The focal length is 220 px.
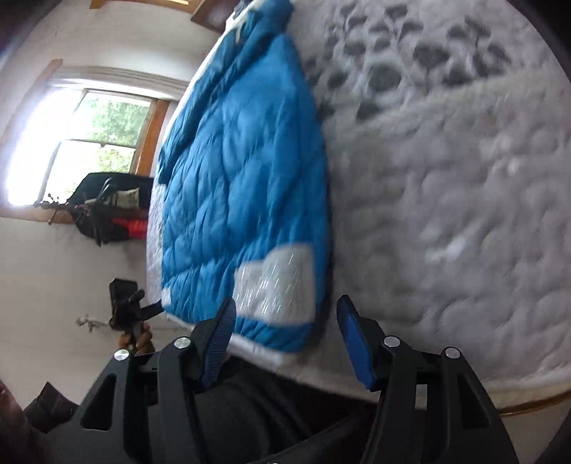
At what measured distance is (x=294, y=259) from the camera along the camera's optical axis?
13.3 centimetres

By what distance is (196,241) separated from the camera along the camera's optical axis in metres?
0.244

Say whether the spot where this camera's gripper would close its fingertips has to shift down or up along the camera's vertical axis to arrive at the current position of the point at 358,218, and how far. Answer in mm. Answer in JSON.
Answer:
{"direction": "up", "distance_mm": 52}

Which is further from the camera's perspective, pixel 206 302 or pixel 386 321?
pixel 206 302

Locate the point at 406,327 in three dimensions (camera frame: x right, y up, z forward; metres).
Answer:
(0.069, -0.047, 0.104)

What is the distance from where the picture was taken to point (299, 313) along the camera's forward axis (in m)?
0.129

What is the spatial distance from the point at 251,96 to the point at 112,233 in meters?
1.712

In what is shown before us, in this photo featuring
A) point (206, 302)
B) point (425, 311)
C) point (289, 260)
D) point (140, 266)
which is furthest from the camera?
point (140, 266)

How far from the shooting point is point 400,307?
4.31 inches

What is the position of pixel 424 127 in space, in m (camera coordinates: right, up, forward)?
(0.075, 0.063, 0.089)

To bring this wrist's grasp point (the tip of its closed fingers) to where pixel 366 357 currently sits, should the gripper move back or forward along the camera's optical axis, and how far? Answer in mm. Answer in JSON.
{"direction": "back", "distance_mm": 53}

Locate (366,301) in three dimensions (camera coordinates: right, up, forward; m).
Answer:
(0.051, -0.036, 0.127)

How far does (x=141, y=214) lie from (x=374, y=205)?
5.627 feet

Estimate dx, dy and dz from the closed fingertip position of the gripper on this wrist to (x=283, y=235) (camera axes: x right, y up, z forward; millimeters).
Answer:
(-2, 42, 11)

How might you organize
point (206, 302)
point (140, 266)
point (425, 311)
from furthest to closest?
point (140, 266)
point (206, 302)
point (425, 311)

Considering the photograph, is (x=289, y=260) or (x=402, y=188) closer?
(x=402, y=188)

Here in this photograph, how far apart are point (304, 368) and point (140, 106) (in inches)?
113.28

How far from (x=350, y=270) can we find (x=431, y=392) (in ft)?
0.298

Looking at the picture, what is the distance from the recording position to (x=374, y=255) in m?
0.124

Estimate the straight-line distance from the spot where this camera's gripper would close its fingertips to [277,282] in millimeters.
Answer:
15

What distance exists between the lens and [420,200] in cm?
10.0

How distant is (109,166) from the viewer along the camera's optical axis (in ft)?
4.900

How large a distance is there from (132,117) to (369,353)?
2.758m

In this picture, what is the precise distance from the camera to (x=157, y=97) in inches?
67.60

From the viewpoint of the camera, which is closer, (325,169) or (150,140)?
(325,169)

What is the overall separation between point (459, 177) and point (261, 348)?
0.546ft

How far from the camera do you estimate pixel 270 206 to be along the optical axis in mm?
146
